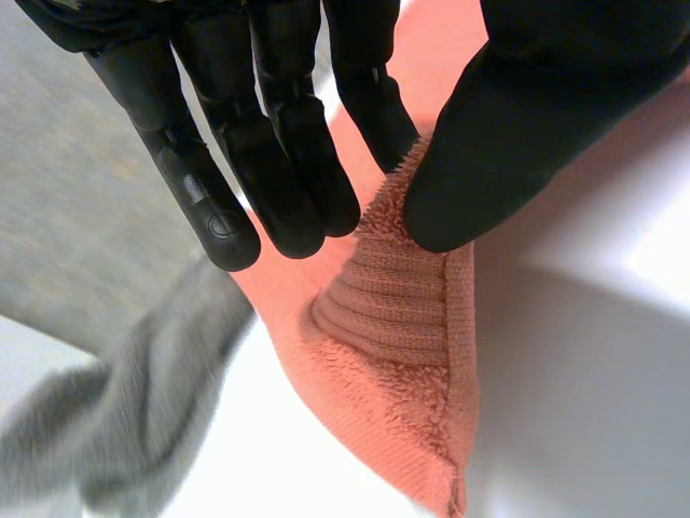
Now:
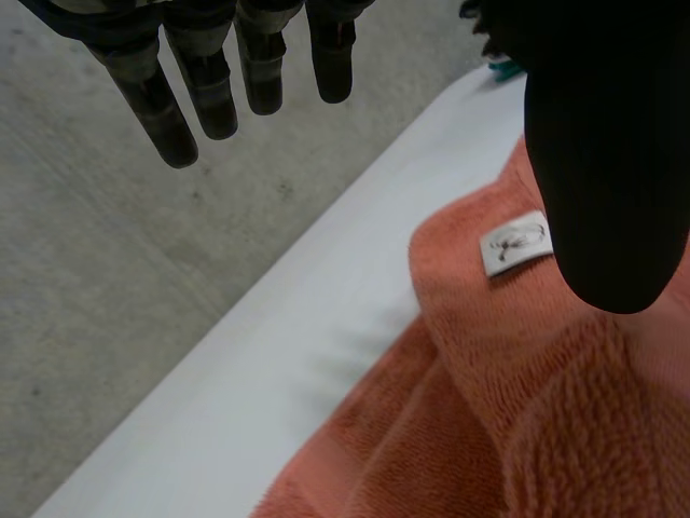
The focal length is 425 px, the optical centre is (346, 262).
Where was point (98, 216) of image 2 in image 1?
out of view
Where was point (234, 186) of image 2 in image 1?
out of view
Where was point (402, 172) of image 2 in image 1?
out of view
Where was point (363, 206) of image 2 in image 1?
out of view
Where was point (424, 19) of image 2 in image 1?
out of view
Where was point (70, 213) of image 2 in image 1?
out of view
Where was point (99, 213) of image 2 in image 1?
out of view
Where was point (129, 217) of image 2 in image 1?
out of view
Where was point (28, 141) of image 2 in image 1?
out of view
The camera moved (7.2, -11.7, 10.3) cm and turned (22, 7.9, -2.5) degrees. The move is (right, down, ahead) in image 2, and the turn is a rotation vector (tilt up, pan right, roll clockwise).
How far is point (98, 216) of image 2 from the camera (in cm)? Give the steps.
Same point in image 1: out of view, so can't triangulate
Depth by eye ≈ 54.1 cm
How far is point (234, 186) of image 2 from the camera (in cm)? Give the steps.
Same point in image 1: out of view, so can't triangulate
Depth by eye ≈ 63.4 cm
